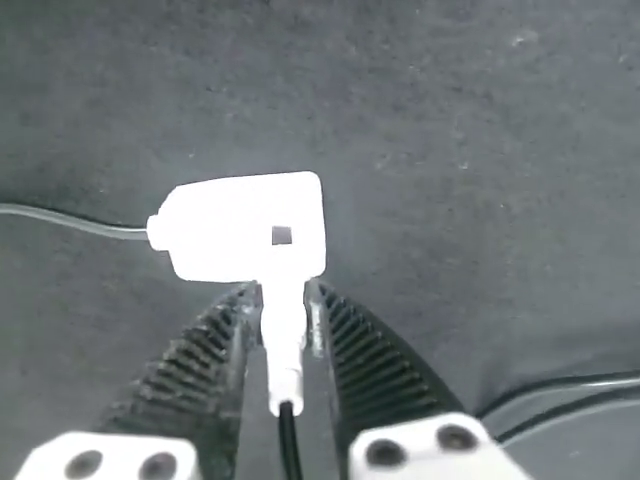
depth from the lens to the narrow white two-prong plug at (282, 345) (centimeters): 12
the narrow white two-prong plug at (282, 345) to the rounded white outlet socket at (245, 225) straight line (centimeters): 4
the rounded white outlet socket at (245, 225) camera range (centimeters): 14
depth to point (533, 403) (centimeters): 20
